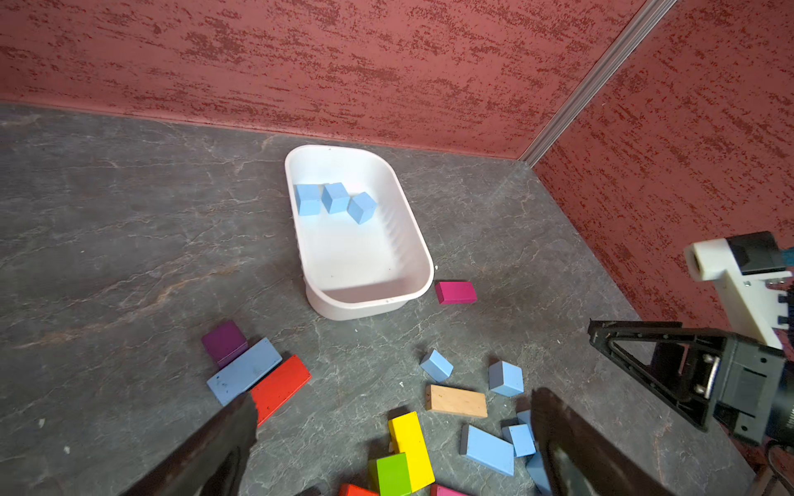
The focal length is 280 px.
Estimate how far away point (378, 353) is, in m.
0.342
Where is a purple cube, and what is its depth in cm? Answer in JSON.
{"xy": [224, 342], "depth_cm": 26.4}
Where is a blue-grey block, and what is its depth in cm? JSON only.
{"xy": [484, 448], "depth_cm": 31.0}
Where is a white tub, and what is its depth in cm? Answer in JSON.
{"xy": [368, 264], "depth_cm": 40.9}
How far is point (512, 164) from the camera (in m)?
0.753
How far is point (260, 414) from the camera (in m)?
0.255
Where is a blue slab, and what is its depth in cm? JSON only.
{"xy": [241, 374], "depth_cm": 26.7}
